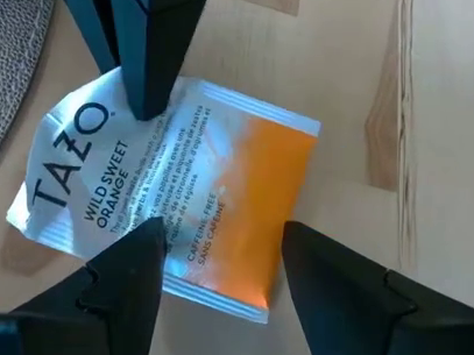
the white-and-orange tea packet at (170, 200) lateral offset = left 0.017m
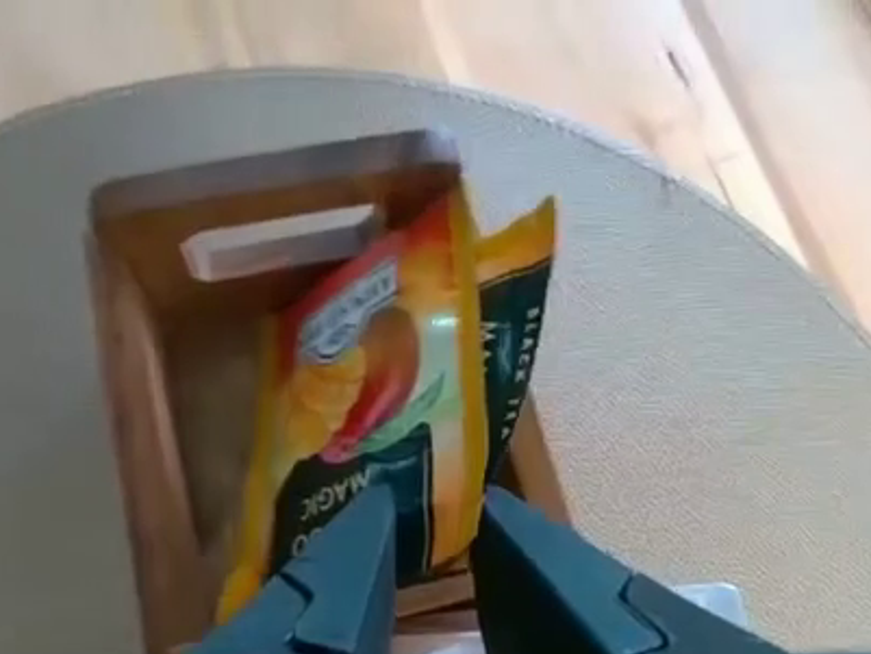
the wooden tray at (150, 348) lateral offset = left 0.054m
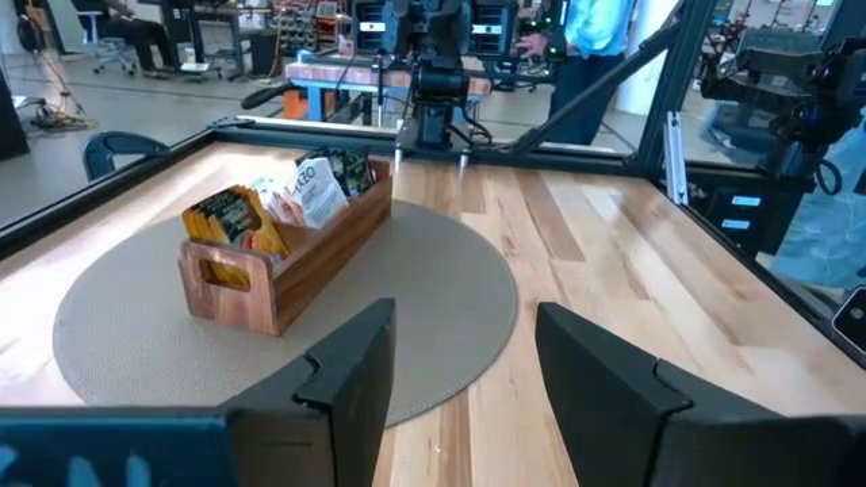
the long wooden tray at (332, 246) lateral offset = left 0.102m
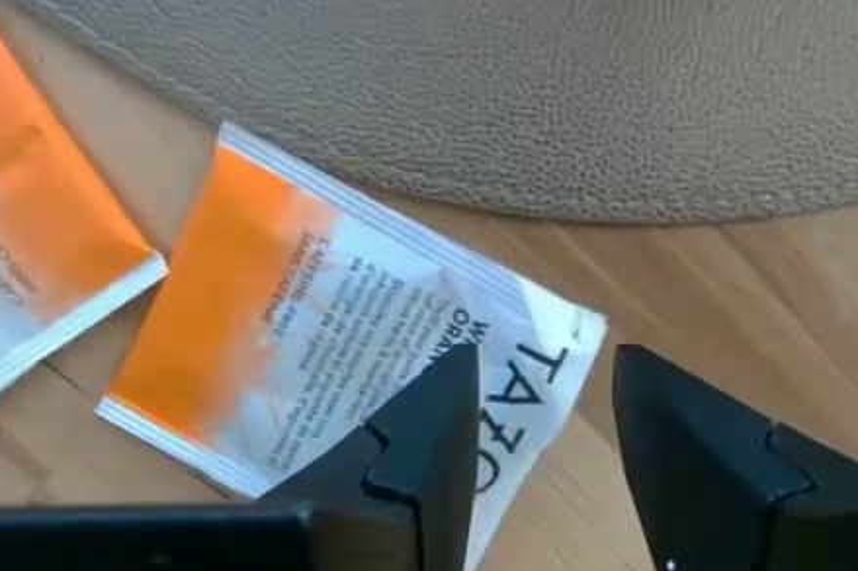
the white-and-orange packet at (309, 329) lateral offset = left 0.048m
